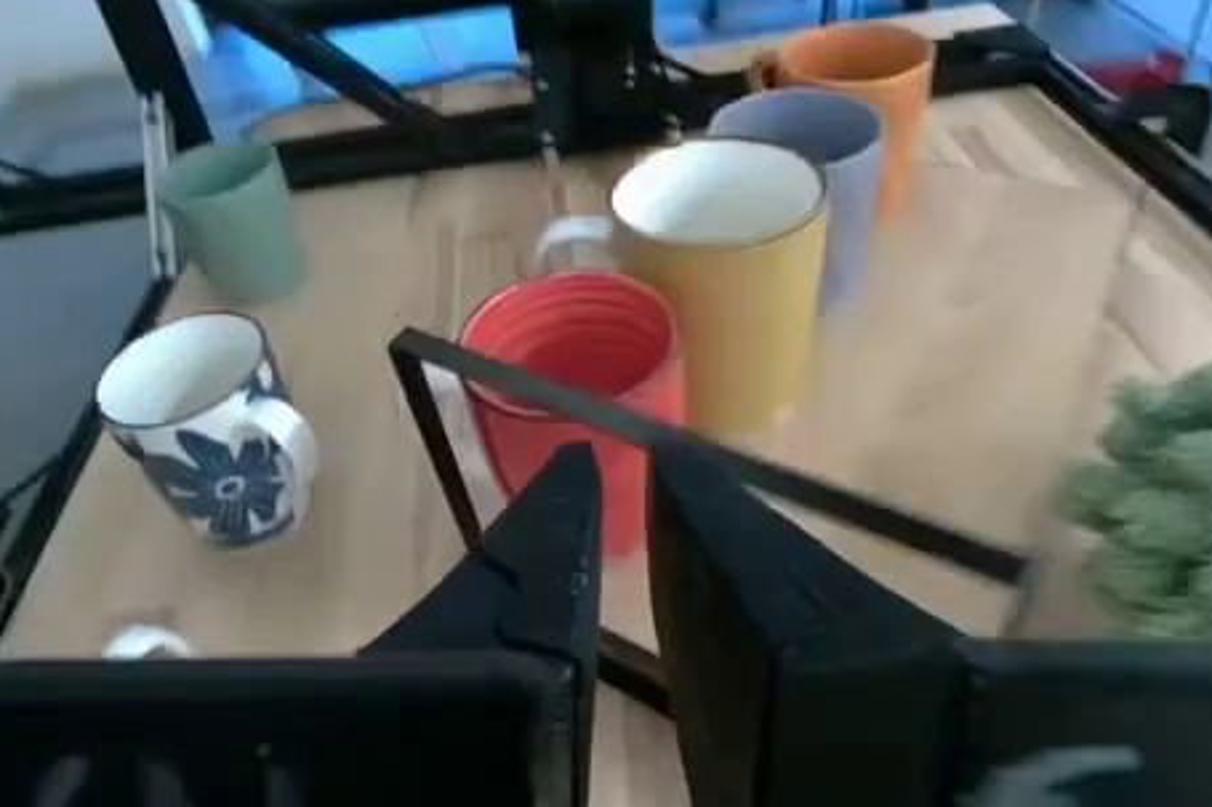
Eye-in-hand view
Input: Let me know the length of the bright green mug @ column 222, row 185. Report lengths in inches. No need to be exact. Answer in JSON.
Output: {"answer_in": 5}
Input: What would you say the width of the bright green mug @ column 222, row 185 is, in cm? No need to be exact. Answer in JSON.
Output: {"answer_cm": 8}
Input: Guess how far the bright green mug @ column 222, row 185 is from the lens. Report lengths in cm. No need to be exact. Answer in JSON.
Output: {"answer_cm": 64}
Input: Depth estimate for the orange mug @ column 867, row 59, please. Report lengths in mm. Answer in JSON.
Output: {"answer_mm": 530}
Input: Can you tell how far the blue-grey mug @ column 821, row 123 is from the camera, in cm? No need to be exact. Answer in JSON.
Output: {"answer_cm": 47}
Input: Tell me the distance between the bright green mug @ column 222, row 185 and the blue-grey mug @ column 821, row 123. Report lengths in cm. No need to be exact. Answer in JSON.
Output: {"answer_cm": 43}
